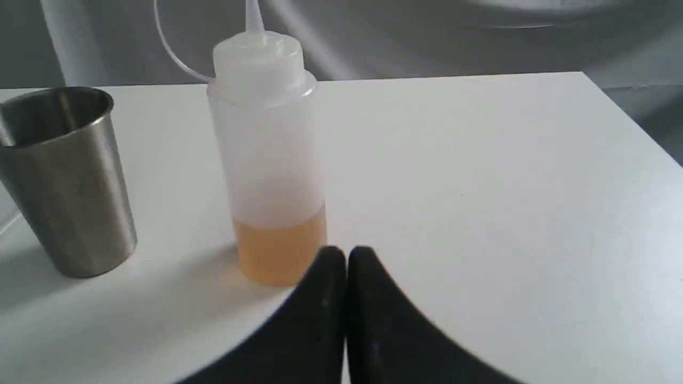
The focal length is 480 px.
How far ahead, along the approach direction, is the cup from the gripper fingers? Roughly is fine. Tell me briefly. About 18 centimetres.
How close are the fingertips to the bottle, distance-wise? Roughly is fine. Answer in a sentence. It measures 18 centimetres.
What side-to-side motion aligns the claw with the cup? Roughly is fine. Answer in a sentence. It's 18 centimetres left.
